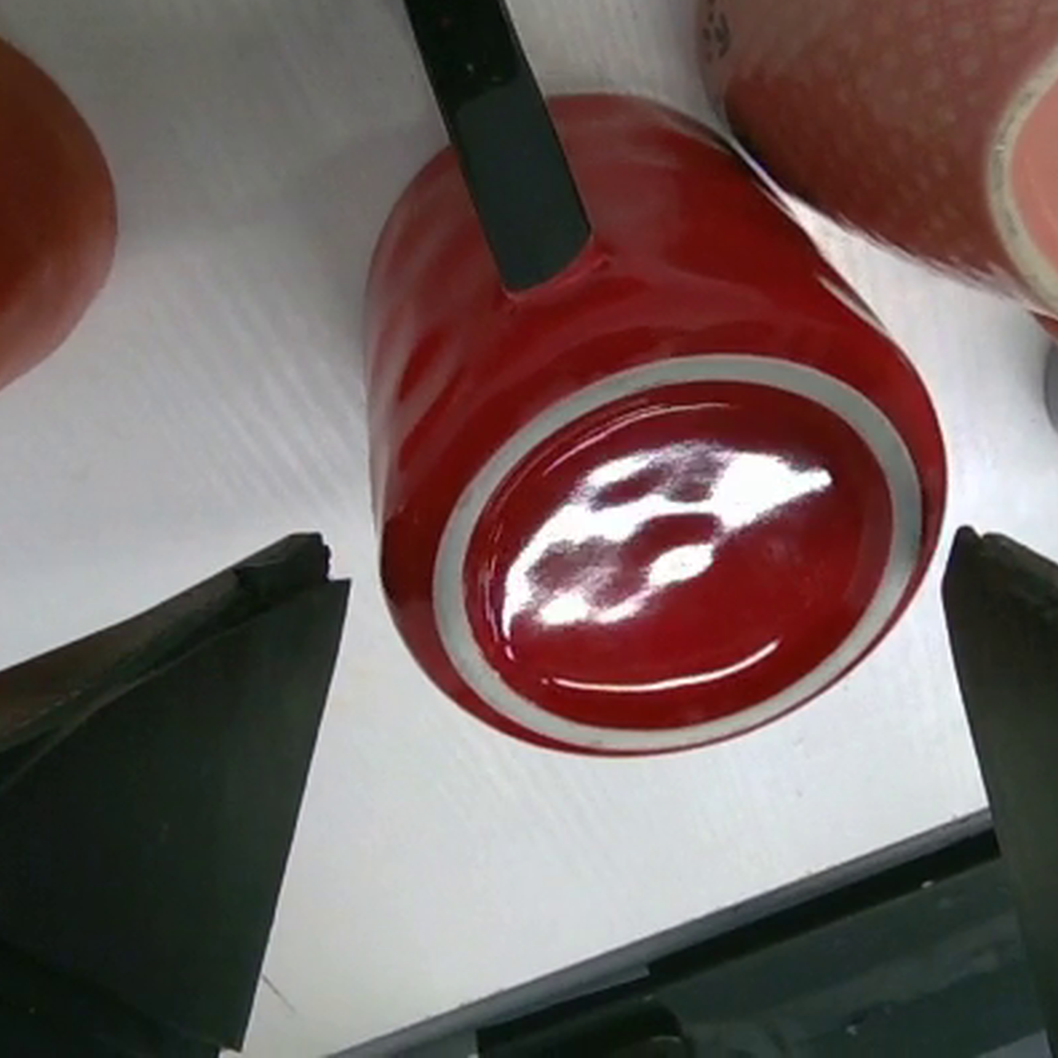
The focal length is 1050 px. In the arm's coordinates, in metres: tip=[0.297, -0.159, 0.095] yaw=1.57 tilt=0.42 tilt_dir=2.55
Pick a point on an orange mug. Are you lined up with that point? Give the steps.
Orange mug: pixel (984, 44)
Spot straight below the gripper: (645, 553)
Gap right in the image ~ 0.039 m
Gap up in the image ~ 0.068 m
Image right, in the arm's axes = (cos(yaw), sin(yaw)) = (cos(1.57), sin(1.57)) = (0.001, 1.000)
Image up, in the arm's axes = (-sin(yaw), cos(yaw)) = (-1.000, 0.001)
Move = gap right * image right + gap up * image up = 0.039 * (0.001, 1.000) + 0.068 * (-1.000, 0.001) = (-0.068, 0.039) m
Goal = tip + move = (0.297, -0.159) + (-0.068, 0.039) = (0.229, -0.120) m
Length of the move = sqrt((-0.068)**2 + 0.039**2) = 0.078 m
Lined up (within 0.02 m)? 0.078 >= 0.02, so no
